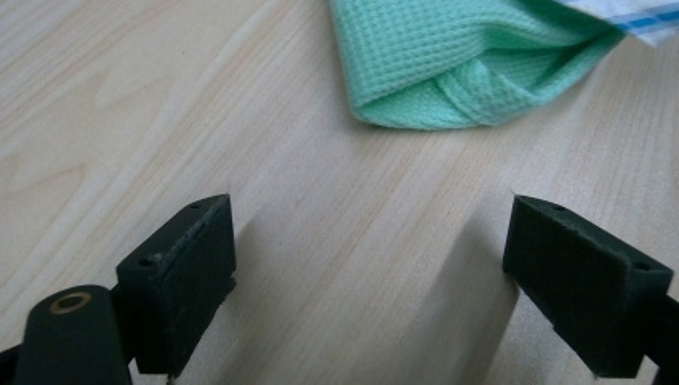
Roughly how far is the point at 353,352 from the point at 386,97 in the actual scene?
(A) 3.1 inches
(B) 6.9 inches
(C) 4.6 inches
A
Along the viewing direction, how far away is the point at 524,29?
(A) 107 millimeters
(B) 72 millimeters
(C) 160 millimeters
A
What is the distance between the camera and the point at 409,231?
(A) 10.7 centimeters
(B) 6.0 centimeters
A
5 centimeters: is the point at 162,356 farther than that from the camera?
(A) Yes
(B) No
A
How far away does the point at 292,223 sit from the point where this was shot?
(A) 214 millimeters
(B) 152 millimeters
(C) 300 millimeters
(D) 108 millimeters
D
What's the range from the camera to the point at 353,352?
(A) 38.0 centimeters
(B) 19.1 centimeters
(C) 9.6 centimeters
C
